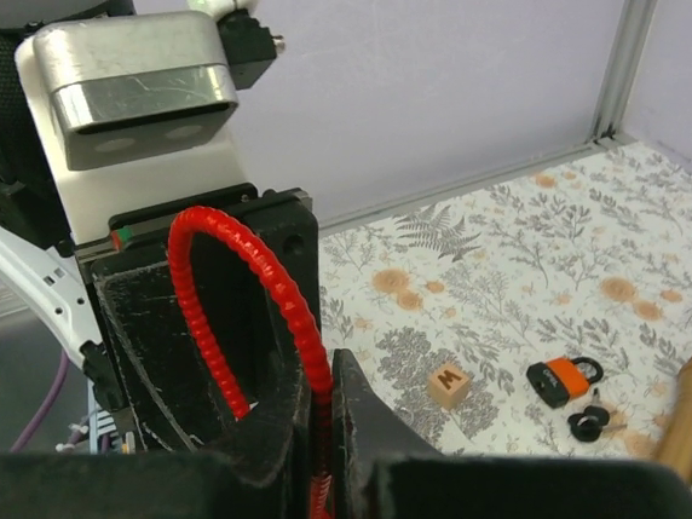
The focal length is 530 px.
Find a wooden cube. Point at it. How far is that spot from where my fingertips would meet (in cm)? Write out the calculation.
Where the fingertips would meet: pixel (322, 360), depth: about 14.9 cm
Wooden cube: pixel (447, 381), depth: about 51.2 cm
Ahead = object depth - fingertip depth = 51.2 - 14.9 = 36.3 cm
Right of the fingertips: about 12.0 cm
Down from the fingertips: about 6.5 cm
Distance = sqrt(ahead^2 + right^2 + down^2) = sqrt(36.3^2 + 12.0^2 + 6.5^2) = 38.8 cm
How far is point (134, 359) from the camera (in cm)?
15.4
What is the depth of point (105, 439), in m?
0.54
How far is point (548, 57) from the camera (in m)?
0.76
